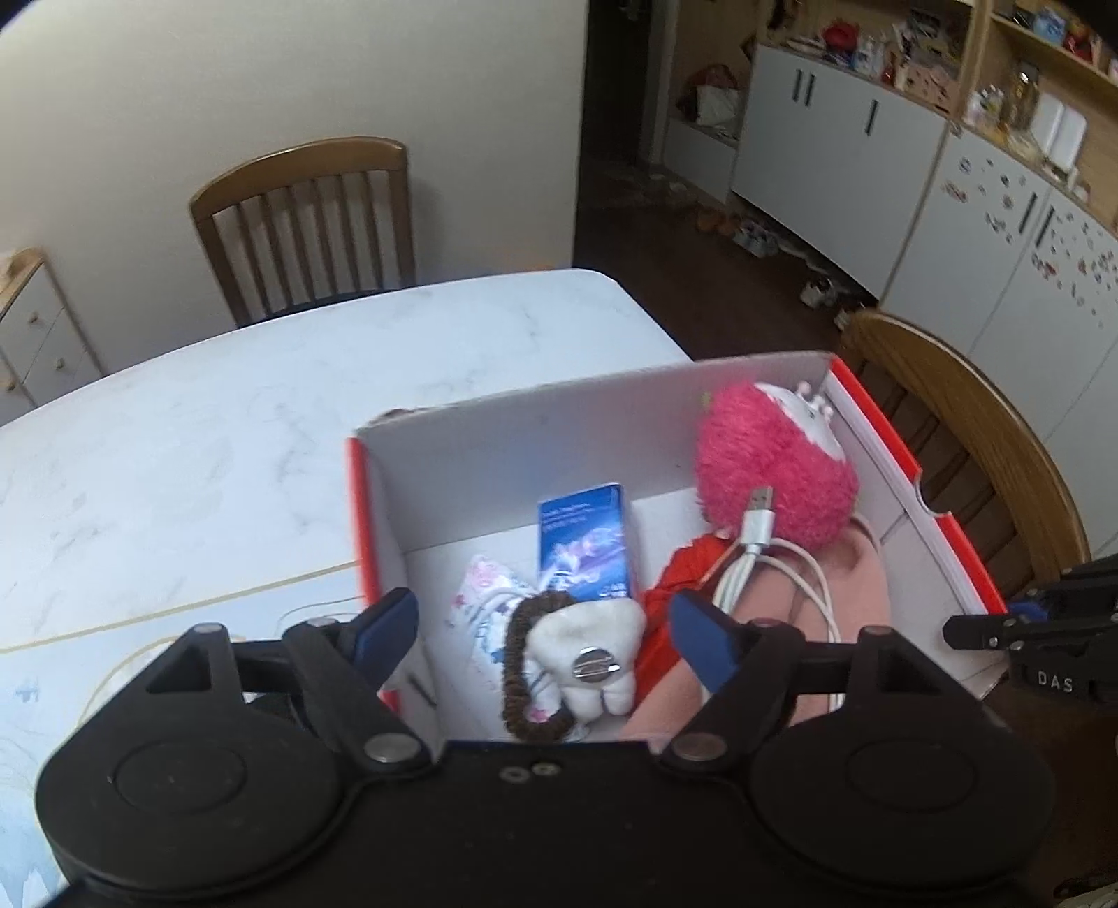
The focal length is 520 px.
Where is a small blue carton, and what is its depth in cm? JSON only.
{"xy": [584, 556], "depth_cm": 26.8}
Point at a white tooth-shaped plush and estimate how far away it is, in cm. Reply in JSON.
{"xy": [584, 645], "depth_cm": 21.5}
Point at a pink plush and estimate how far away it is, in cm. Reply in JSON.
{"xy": [751, 445], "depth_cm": 22.7}
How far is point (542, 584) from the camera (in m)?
0.27
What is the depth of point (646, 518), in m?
0.33
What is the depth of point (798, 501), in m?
0.22
